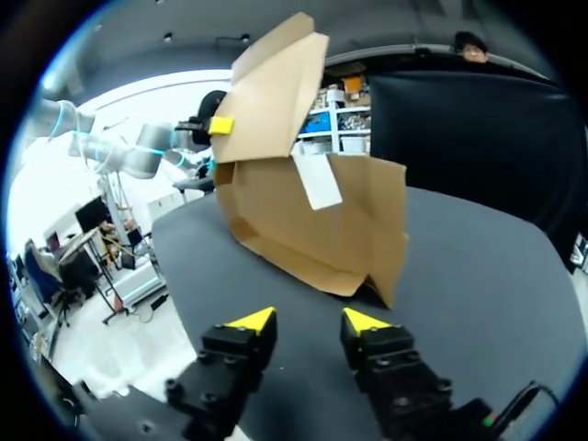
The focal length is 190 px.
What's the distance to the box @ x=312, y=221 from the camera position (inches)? 9
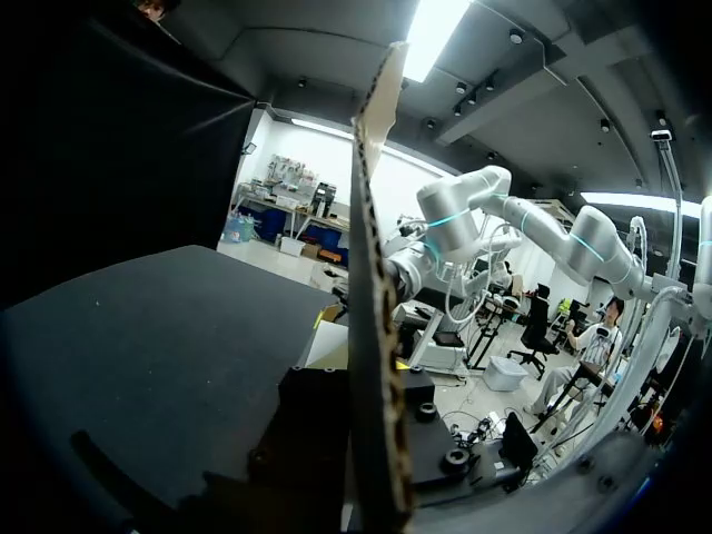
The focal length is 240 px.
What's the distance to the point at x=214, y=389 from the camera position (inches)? 9
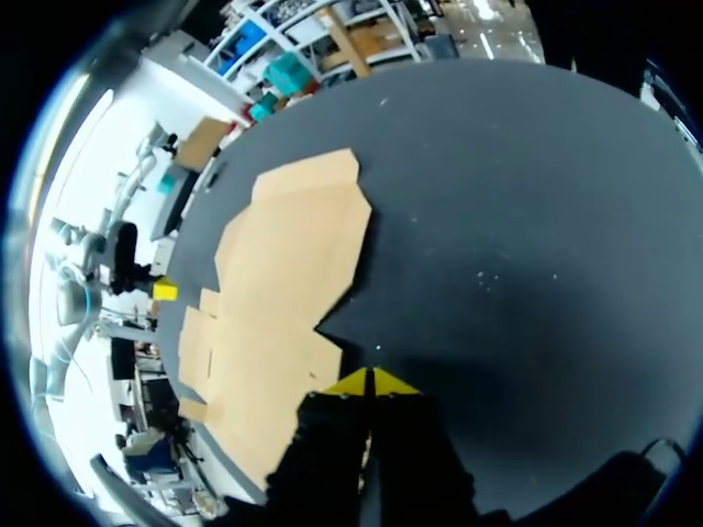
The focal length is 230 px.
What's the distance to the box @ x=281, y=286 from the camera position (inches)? 8
